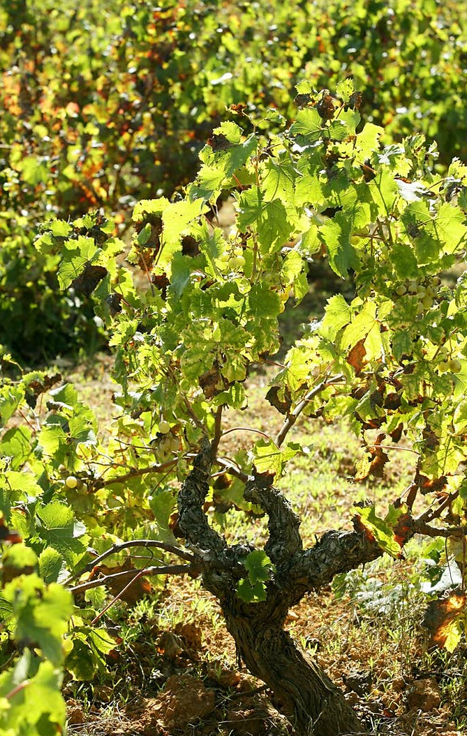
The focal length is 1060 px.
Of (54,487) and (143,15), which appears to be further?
(143,15)

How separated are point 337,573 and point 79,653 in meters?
0.65

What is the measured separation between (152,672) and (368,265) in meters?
1.31

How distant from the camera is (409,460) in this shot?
14.0 feet

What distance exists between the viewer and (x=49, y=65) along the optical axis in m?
6.40

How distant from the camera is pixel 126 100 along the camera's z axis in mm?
5614

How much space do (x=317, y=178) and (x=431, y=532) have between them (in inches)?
37.1

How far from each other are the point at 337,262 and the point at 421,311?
230mm

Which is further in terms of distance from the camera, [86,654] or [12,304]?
[12,304]

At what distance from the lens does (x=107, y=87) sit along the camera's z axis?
5.86m

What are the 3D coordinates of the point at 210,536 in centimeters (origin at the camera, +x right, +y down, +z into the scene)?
(-5, 40, 250)

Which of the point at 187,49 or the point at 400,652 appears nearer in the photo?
the point at 400,652

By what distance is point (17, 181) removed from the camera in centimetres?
530

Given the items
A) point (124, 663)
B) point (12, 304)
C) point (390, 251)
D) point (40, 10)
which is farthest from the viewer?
point (40, 10)

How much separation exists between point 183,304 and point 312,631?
1.28 m

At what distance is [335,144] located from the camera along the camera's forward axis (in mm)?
2242

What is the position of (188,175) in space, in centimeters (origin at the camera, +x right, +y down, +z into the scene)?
(-24, -101, 562)

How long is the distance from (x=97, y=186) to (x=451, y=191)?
11.9 feet

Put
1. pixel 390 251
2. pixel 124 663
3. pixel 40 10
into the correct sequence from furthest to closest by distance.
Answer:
pixel 40 10
pixel 124 663
pixel 390 251

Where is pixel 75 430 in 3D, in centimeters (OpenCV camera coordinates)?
(-38, 15, 258)

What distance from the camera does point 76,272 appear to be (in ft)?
8.25

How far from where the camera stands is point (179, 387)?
2361 mm

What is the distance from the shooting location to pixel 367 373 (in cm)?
246
